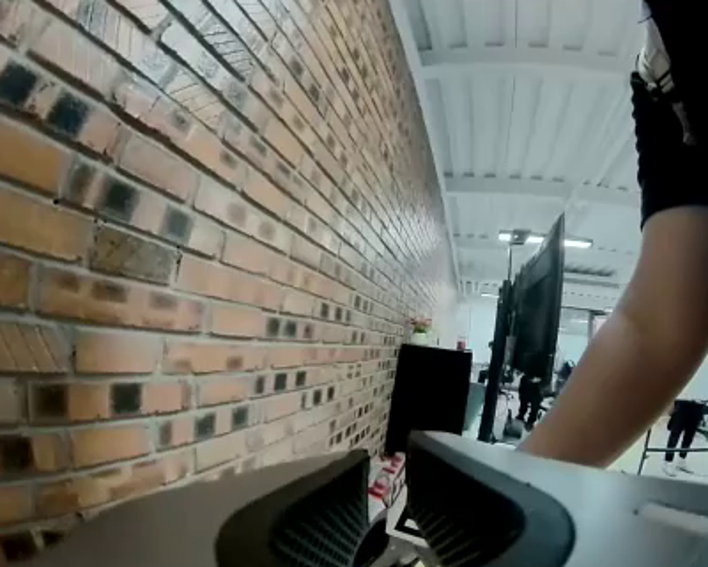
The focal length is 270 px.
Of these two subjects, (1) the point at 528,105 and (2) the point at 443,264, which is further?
(2) the point at 443,264

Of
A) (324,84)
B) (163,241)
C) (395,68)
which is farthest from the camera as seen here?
(395,68)

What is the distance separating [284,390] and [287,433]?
12.2 cm

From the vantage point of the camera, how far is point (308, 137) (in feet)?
1.958

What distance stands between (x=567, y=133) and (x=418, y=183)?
1.448 m

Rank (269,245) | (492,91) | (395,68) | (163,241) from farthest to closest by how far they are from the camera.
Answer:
(492,91)
(395,68)
(269,245)
(163,241)

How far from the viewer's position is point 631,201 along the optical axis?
1881mm

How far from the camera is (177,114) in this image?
1.059 ft

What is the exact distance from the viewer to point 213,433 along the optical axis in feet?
1.351

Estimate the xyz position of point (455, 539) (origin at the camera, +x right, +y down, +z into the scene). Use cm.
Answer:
(3.2, 8.7, 6.3)

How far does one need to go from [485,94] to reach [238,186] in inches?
77.84

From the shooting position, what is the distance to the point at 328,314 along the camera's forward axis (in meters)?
0.759

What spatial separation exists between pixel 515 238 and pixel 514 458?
6.332 feet

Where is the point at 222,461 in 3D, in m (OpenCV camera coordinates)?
(-0.257, 0.326, 0.423)

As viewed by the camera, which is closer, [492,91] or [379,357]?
[379,357]

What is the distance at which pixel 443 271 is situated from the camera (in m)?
2.782

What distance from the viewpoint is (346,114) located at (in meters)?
0.723

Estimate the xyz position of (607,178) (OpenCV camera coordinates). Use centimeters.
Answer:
(243.5, -111.1, 186.7)

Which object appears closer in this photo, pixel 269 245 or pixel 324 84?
pixel 269 245

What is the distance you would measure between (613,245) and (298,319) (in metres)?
4.494

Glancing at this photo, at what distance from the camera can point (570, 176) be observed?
206.9 cm

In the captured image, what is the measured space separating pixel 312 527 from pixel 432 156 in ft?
7.010

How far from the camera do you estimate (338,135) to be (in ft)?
2.315
